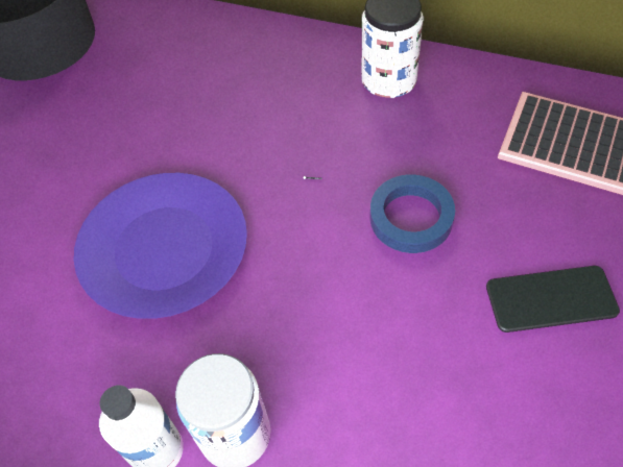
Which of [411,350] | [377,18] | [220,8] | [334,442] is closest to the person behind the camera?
[334,442]

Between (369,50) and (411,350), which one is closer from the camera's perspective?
(411,350)

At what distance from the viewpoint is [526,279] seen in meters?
0.85

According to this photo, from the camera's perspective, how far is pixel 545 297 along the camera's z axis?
839 mm

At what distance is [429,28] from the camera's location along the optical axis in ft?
4.19

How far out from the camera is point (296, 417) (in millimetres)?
782

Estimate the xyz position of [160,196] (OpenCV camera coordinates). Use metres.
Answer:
(-0.210, -0.051, 0.954)

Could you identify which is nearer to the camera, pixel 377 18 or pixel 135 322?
pixel 135 322

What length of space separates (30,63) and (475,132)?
695 mm

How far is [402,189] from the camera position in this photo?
93.0 centimetres

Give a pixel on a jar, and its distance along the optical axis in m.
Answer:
(391, 42), 0.950 m

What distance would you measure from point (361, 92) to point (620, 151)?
1.254 feet

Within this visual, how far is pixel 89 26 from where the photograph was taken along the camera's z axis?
113.4 centimetres

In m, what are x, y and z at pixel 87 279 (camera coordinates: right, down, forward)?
(-0.285, 0.059, 0.877)

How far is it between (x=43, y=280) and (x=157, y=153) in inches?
9.58

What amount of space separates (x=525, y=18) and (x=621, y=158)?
374mm

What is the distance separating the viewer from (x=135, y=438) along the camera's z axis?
2.165 ft

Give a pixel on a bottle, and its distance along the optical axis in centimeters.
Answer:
(140, 431), 66.0 centimeters

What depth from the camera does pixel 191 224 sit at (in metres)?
0.93
